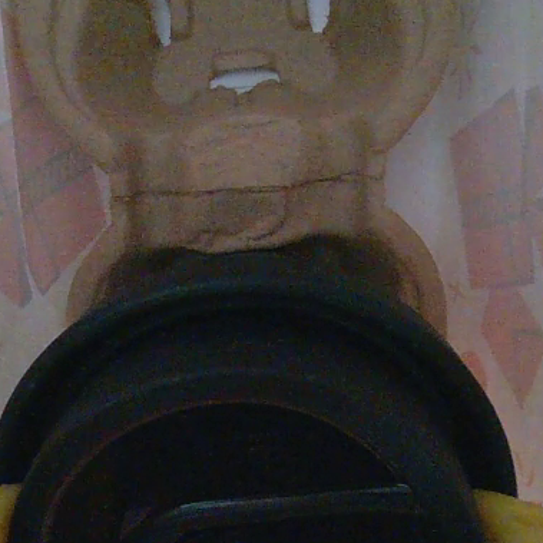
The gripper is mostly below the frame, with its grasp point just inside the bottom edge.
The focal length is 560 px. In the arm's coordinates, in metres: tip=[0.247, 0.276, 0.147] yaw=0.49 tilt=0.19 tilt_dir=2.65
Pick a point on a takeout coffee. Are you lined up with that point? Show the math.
Takeout coffee: at (251, 513)
Spot straight below the gripper: (251, 518)
Gap right in the picture ≈ 0.001 m
Gap up in the picture ≈ 0.008 m
Picture right, in the arm's axes = (cos(yaw), sin(yaw)) = (cos(0.49), sin(0.49)) = (0.882, 0.471)
Picture up, in the arm's axes = (-sin(yaw), cos(yaw)) = (-0.471, 0.882)
Move = gap right × picture right + gap up × picture up = 0.001 × (0.882, 0.471) + 0.008 × (-0.471, 0.882) = (-0.003, 0.008) m
New position = tip + move = (0.247, 0.276) + (-0.003, 0.008) = (0.244, 0.284) m
Distance to move = √((-0.003)² + 0.008²) = 0.009 m
Lined up (within 0.02 m)? 0.009 < 0.02, so yes
